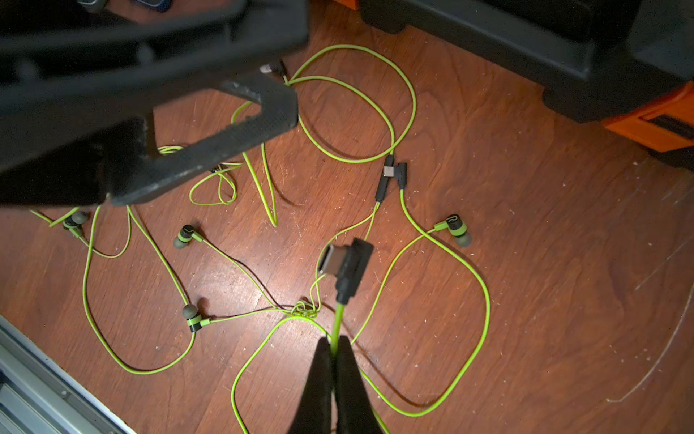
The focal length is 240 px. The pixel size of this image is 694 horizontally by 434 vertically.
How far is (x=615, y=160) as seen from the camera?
176mm

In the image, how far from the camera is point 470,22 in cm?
14.3

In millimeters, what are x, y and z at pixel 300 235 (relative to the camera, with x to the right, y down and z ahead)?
(-30, 18, 213)

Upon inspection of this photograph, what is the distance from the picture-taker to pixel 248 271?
0.221 metres

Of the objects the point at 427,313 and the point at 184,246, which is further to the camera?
the point at 184,246

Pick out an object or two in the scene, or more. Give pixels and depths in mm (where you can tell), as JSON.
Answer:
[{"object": "table", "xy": [526, 263], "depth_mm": 186}, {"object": "green cable", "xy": [336, 323]}]

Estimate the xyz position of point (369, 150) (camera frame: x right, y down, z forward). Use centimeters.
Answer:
(2.9, -4.9, 20.3)

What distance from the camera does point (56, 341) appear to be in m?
0.255

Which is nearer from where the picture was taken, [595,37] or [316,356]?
[316,356]

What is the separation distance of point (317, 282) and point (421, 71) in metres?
0.183

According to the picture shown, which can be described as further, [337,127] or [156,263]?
[156,263]

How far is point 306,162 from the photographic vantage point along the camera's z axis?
211mm

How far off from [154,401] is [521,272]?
34.8 cm

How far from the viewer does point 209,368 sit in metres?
0.228

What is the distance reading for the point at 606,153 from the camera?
6.95 inches

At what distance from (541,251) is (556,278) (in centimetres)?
2.1

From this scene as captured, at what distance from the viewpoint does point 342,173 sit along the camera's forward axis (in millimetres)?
207

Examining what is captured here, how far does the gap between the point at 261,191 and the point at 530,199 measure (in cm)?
21.7
